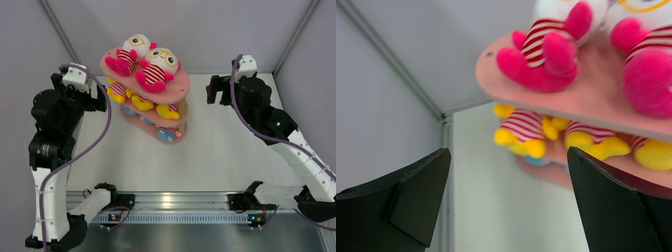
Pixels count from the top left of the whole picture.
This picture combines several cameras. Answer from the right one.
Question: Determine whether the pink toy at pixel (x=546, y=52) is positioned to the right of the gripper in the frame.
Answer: yes

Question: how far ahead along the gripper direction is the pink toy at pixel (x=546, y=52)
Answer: 12.2 centimetres

